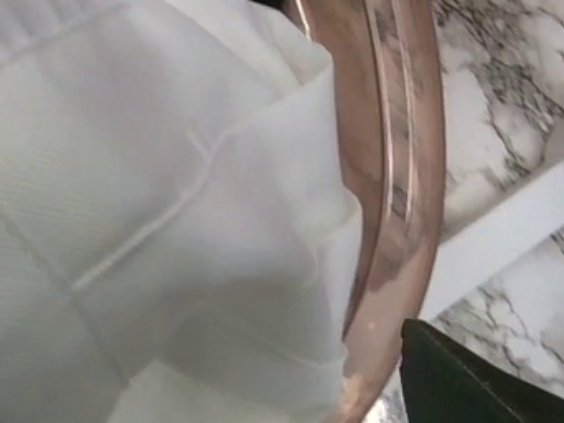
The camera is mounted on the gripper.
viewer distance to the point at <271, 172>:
16.5cm.
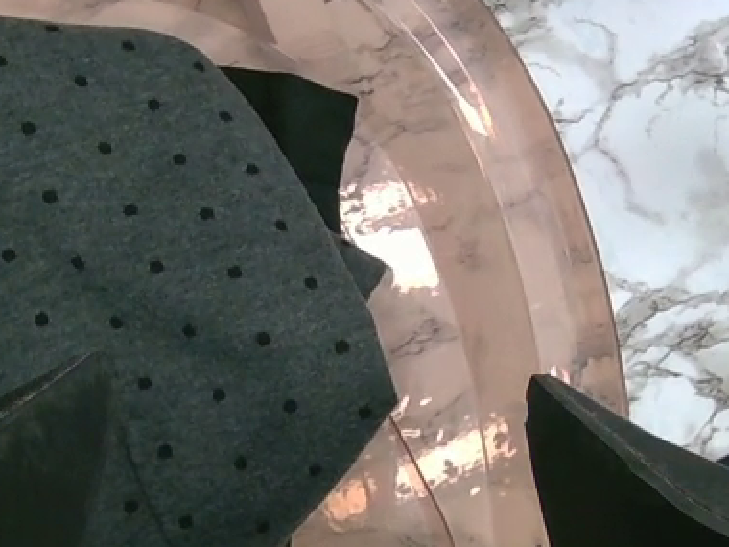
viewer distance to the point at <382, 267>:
28.3cm.
